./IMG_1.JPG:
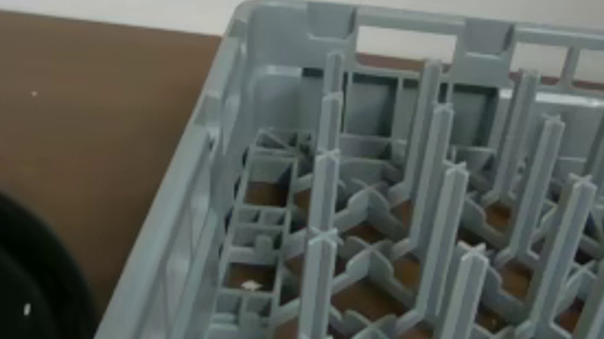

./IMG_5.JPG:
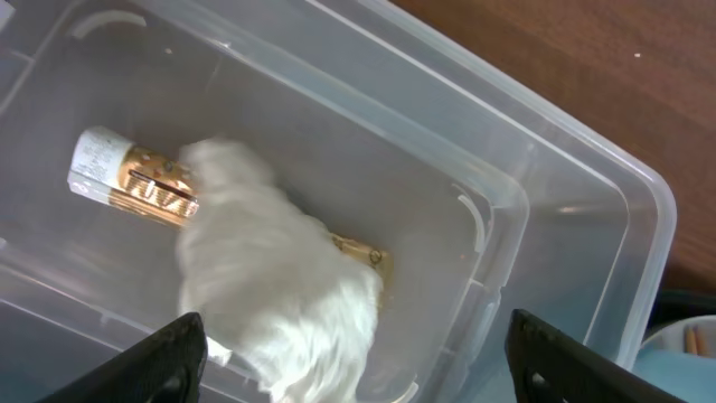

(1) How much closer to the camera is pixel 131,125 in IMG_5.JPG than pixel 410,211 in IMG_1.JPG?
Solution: 8 inches
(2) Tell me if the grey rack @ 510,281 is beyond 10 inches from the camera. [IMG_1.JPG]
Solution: yes
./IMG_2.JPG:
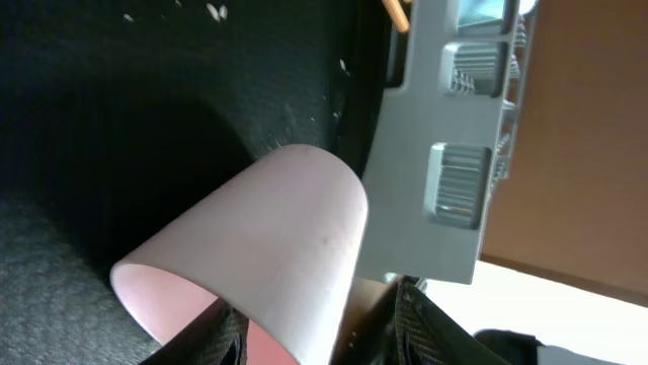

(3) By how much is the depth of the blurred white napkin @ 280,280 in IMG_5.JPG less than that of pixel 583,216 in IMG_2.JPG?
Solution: 20 inches
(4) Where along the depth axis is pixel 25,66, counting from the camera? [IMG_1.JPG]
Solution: 22 inches
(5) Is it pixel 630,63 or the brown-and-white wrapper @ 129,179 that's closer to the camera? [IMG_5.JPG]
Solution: the brown-and-white wrapper @ 129,179
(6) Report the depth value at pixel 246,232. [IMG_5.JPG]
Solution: 7 inches
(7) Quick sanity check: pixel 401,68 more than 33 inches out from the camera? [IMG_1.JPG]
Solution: no
